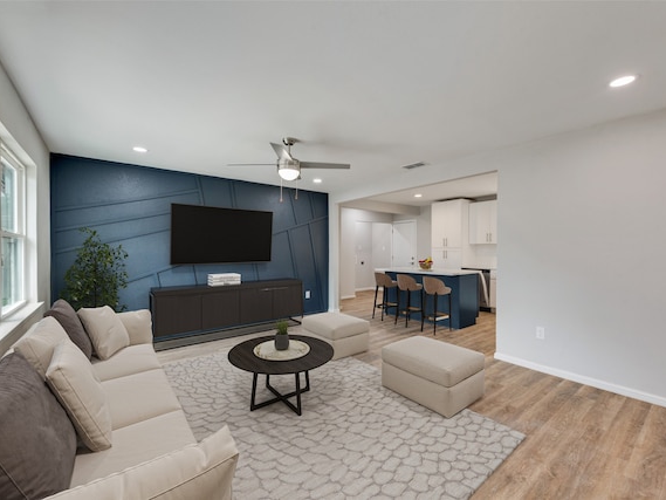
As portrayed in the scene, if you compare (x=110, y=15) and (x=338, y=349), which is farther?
(x=338, y=349)

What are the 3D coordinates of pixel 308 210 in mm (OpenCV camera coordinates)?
(-465, -764, 6146)

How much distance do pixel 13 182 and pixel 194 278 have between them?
92.6 inches

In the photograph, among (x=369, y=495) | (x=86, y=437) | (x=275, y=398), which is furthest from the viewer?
(x=275, y=398)

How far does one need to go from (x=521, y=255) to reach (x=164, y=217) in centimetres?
467

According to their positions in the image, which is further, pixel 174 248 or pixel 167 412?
pixel 174 248

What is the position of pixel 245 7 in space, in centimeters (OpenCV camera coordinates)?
(-41, -115, 153)

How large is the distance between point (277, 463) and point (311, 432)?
35cm

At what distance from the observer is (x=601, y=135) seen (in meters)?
2.82

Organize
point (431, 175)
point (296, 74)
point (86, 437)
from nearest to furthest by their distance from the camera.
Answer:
point (86, 437)
point (296, 74)
point (431, 175)

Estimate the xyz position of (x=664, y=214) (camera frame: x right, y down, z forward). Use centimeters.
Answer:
(271, -29, 251)

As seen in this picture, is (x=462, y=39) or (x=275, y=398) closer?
(x=462, y=39)

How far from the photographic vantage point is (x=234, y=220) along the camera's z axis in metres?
5.13

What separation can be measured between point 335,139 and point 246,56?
4.90 ft

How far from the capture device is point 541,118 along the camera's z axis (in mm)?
2710

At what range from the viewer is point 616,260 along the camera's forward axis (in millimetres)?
2758

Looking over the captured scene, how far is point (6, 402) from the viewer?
0.97 metres

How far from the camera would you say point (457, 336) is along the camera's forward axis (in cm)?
450

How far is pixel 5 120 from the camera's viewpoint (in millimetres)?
2100

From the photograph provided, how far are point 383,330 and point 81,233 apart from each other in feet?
13.9

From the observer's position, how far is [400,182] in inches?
188

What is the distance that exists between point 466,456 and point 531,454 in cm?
42

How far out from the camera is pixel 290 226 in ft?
19.4
